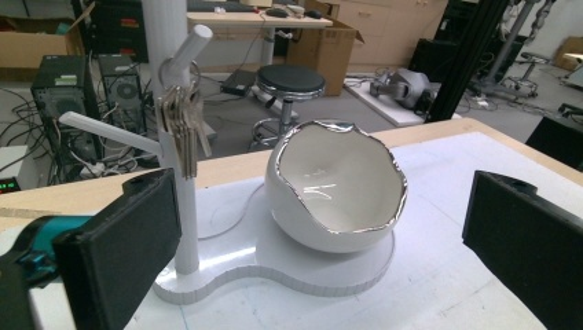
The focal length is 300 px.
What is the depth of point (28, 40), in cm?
178.9
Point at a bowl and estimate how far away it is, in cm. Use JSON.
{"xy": [337, 182], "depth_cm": 34.1}
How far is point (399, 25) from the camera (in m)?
2.976
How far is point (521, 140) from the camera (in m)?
2.328
